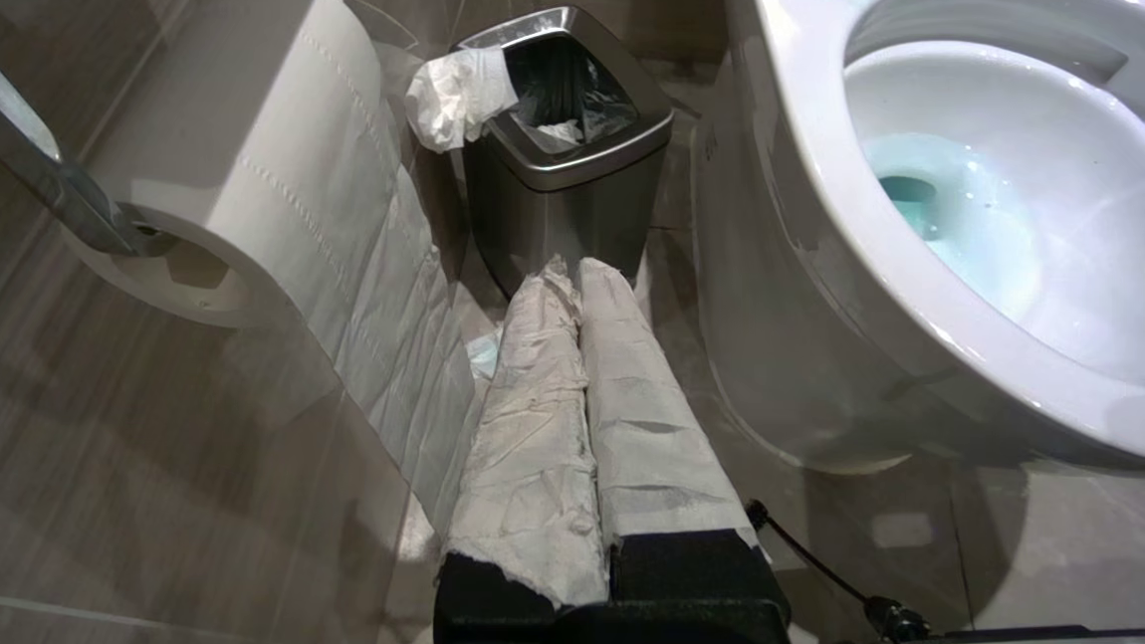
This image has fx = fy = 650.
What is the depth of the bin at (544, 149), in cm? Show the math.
Physical size ≈ 21.9 cm
Edge pixels: (464, 159), (670, 136)
Apparent size = √((670 − 464)² + (159 − 136)²) = 207 px
Distance from the camera = focal length × physical size / apparent size = 650 × 21.9 / 207 = 68.8 cm
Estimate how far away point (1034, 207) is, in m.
0.578
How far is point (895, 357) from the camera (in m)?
0.413
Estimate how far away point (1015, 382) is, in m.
0.347
